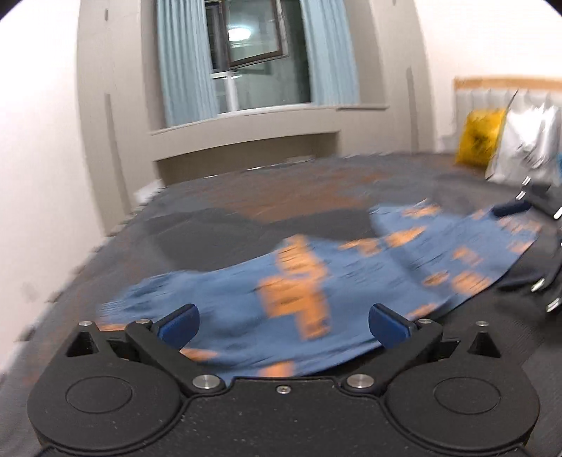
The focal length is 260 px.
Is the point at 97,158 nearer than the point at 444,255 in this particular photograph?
No

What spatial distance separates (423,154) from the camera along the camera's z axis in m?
1.317

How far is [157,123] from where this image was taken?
5.805 ft

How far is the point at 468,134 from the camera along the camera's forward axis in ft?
2.847

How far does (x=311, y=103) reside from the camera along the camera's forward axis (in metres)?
2.231

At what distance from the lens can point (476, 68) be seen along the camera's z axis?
1282 millimetres

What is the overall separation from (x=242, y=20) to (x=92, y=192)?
84.89 inches

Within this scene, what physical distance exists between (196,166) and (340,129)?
1.214 meters

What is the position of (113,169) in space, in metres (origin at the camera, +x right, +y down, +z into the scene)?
(-1.264, -0.539, 1.580)

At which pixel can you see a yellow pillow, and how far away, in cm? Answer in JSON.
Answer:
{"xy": [479, 137], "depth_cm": 81.1}

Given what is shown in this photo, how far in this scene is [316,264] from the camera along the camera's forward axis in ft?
0.962

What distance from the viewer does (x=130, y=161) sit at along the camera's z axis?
5.231 ft

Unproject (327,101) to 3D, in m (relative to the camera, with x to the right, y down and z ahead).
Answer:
(0.390, -1.310, 2.171)

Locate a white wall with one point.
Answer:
(39, 141)

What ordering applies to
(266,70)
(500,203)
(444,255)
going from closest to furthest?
(444,255), (500,203), (266,70)

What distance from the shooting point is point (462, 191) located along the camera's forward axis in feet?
2.020

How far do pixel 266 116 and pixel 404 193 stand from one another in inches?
54.95

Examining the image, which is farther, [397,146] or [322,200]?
[397,146]

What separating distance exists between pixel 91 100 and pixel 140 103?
446 millimetres

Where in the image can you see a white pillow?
(527, 144)
